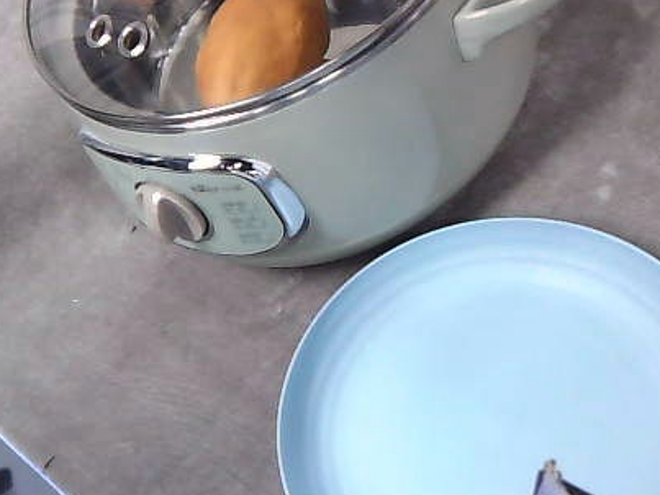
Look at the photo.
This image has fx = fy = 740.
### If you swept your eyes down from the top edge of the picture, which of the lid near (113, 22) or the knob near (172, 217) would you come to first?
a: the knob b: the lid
b

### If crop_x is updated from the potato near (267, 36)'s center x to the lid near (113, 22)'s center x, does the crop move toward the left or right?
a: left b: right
a

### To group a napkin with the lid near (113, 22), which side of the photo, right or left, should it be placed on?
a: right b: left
b

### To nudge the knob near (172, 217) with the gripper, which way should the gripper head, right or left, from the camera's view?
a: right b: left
b

